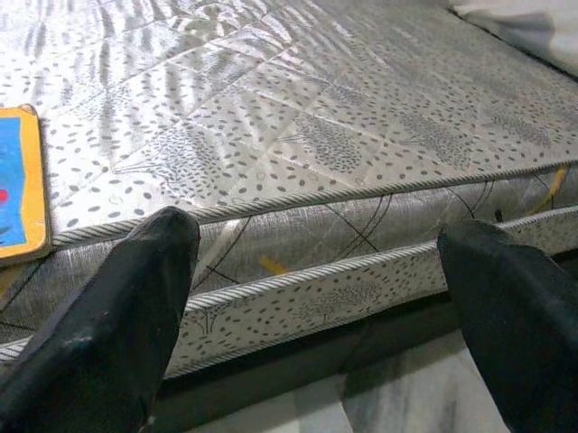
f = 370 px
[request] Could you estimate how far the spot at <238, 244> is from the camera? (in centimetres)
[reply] 30.3 centimetres, roughly.
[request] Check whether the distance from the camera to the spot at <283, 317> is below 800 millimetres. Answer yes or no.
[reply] yes
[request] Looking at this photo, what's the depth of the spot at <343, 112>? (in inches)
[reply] About 18.0 inches from the camera.
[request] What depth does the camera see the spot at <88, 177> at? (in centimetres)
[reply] Close to 30.4 centimetres.
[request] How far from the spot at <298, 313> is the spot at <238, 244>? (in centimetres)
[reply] Roughly 13.3 centimetres in a straight line.
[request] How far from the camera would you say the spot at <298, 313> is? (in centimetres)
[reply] It's 39.4 centimetres away.
